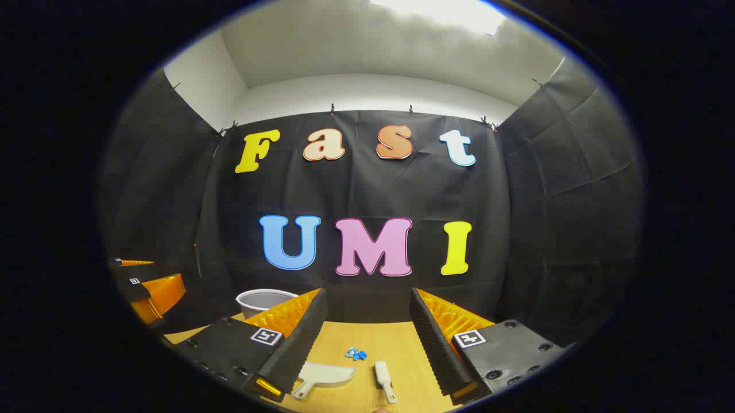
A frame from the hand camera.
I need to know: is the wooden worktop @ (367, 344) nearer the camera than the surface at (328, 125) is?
yes
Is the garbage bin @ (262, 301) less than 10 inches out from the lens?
no
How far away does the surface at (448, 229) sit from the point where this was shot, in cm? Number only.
81.0
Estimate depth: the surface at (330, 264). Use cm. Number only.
77.8
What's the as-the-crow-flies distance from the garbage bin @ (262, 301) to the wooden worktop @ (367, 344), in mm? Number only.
449
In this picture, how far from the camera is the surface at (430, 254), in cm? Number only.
78.7
